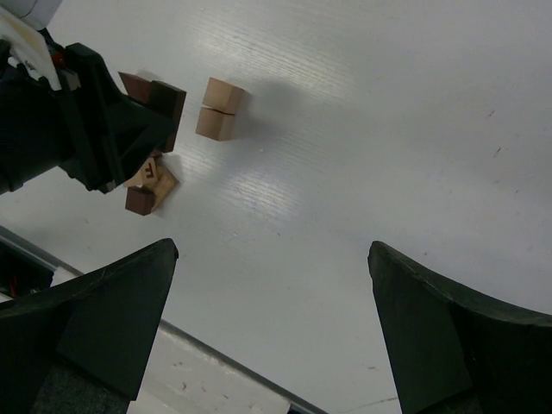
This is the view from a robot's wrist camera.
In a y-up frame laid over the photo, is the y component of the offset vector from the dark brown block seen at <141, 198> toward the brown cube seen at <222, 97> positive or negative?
Positive.
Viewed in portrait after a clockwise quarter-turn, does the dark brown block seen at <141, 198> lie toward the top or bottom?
Top.
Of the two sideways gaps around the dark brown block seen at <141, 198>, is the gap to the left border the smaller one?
Yes.
